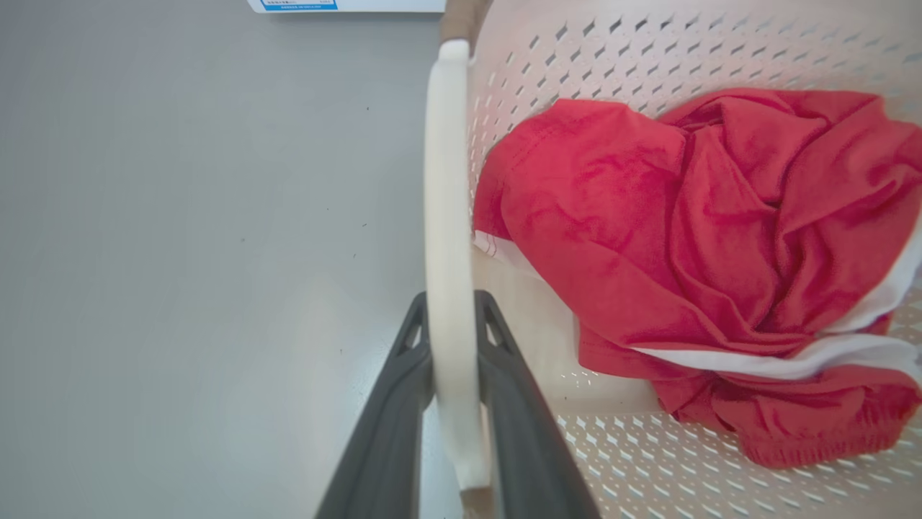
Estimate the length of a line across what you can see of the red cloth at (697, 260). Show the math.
Physical size ≈ 18.4 cm
Endpoints: (697, 99), (697, 421)
Size in pixels = 421 − 99 = 322 px
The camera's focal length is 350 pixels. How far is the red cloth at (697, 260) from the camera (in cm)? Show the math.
Distance from the camera = focal length × physical size / size in pixels = 350 × 18.4 / 322 = 20.0 cm
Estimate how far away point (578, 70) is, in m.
0.178
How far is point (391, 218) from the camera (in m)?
0.243
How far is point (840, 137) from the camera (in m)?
0.159
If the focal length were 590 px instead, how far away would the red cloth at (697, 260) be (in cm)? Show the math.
Distance from the camera = focal length × physical size / size in pixels = 590 × 18.4 / 322 = 33.7 cm
